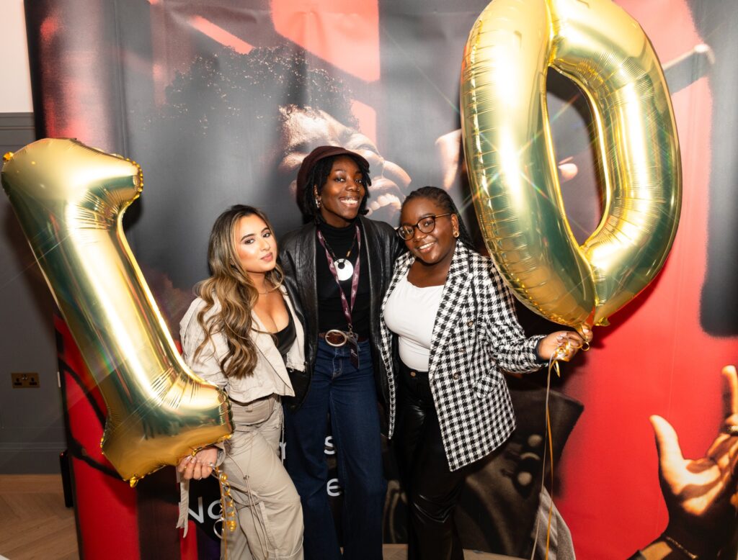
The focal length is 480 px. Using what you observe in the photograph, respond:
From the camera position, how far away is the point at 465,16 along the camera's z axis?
1.88 m

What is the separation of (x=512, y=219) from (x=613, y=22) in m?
0.72

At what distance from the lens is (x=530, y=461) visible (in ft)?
7.07

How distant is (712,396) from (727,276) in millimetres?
491

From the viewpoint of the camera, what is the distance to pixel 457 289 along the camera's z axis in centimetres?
157

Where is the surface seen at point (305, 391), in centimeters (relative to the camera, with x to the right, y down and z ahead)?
(-24, 42, 179)

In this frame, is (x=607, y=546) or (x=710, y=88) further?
(x=607, y=546)

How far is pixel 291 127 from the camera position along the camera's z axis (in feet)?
6.40

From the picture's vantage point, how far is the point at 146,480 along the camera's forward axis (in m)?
2.04

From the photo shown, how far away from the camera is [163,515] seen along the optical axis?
6.86 ft

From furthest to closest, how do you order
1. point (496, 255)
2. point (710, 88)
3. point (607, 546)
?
1. point (607, 546)
2. point (710, 88)
3. point (496, 255)

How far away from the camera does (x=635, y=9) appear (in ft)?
5.93

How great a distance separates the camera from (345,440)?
6.21ft

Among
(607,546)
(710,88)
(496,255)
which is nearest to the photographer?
(496,255)

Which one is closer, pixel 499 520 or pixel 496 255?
pixel 496 255

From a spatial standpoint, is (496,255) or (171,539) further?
(171,539)

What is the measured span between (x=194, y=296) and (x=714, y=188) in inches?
83.3

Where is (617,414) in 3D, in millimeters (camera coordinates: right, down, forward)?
(1053, 570, 2041)

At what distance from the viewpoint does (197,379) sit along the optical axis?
1405 millimetres

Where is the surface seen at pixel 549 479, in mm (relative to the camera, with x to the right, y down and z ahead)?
(801, 888, 2137)

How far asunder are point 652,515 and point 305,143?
7.08 ft

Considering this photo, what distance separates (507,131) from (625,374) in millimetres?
1296

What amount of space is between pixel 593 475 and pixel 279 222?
1.74m
